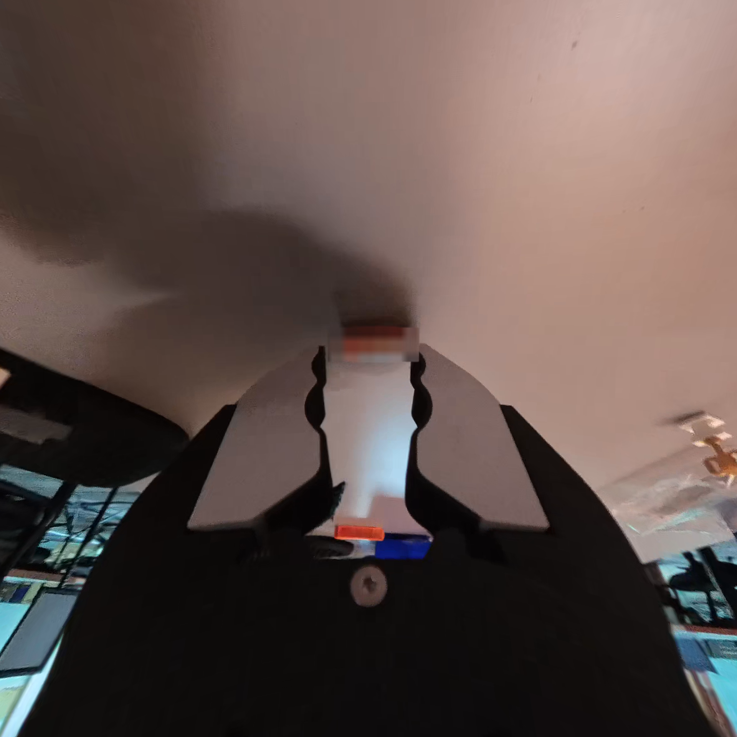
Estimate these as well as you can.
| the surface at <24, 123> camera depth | 0.09 m. |
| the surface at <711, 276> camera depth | 0.12 m. |
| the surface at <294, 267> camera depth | 0.12 m. |
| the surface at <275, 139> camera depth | 0.09 m. |
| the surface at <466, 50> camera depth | 0.07 m. |
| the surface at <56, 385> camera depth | 0.19 m. |
